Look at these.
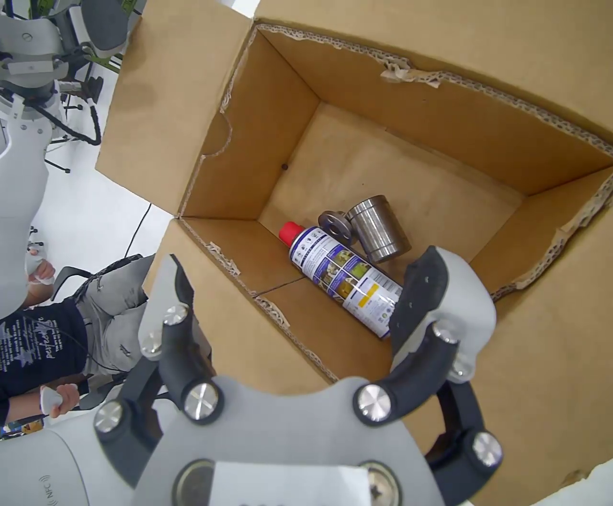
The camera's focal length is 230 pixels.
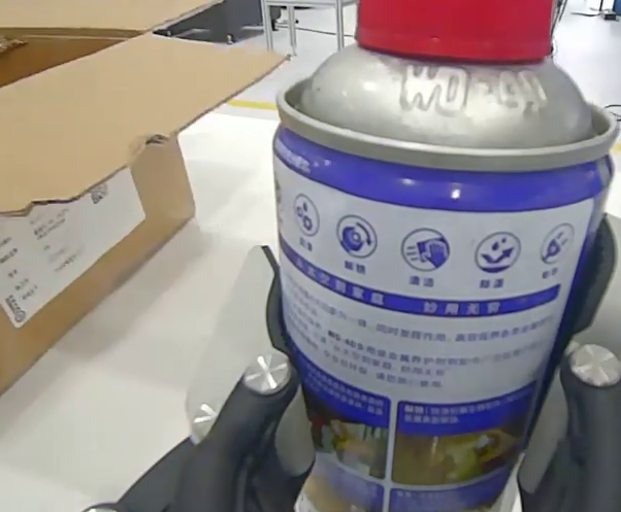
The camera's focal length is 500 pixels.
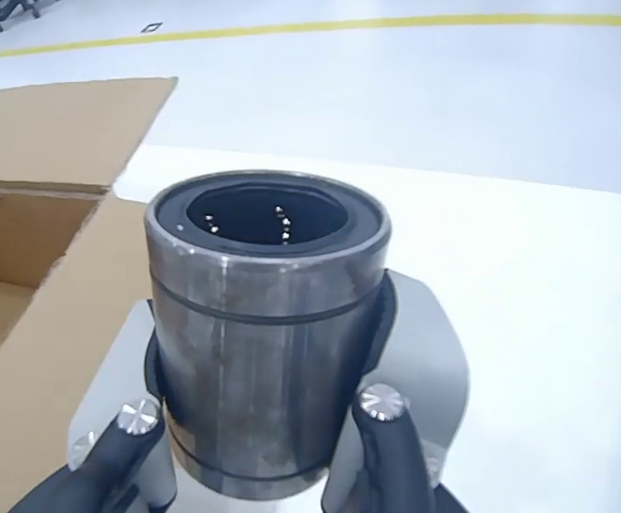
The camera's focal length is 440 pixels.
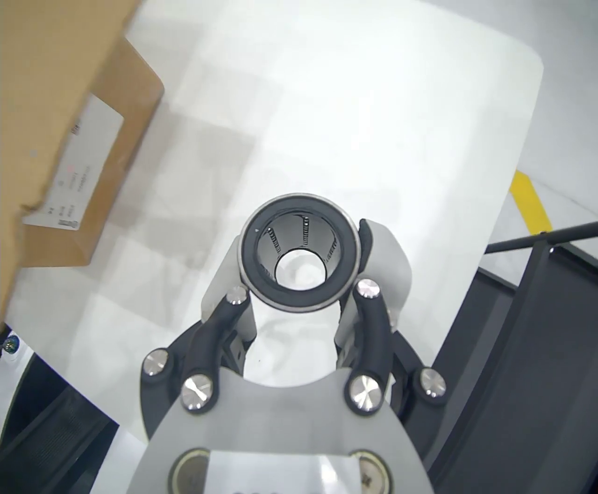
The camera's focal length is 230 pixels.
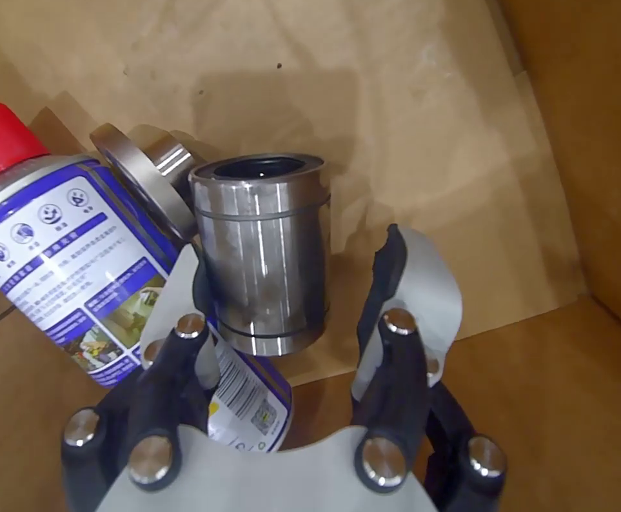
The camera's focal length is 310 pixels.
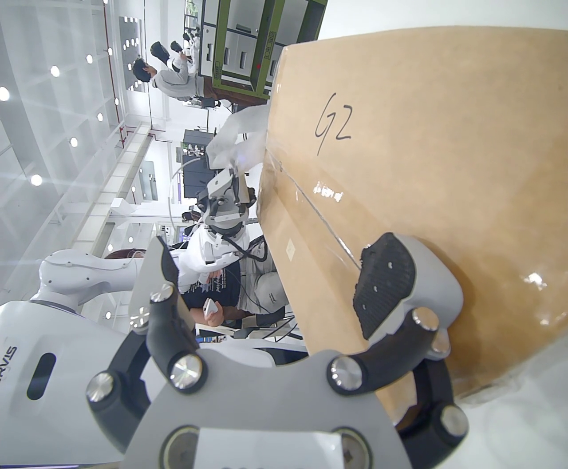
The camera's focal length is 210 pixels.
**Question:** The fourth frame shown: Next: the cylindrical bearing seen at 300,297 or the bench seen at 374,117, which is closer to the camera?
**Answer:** the cylindrical bearing

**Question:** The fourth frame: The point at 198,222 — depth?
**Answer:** 0.238 metres

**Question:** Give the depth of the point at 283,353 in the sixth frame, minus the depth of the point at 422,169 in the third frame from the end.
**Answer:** 0.380 metres

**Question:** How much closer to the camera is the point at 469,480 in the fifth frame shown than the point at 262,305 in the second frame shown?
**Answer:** 0.041 metres

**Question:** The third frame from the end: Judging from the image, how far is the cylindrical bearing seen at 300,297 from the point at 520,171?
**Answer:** 1.220 metres

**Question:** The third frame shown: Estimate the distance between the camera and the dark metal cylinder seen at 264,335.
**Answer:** 0.085 metres

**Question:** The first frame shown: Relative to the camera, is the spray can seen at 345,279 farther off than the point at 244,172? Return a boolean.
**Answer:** false

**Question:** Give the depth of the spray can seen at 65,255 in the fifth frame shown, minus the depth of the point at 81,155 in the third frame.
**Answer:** -0.211 metres

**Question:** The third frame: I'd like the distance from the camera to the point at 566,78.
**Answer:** 1.713 metres

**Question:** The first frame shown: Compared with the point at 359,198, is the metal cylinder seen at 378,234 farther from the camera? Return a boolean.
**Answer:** false

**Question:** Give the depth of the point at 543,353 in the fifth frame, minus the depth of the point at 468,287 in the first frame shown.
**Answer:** 0.071 metres

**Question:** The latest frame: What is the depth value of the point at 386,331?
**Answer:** 0.074 metres

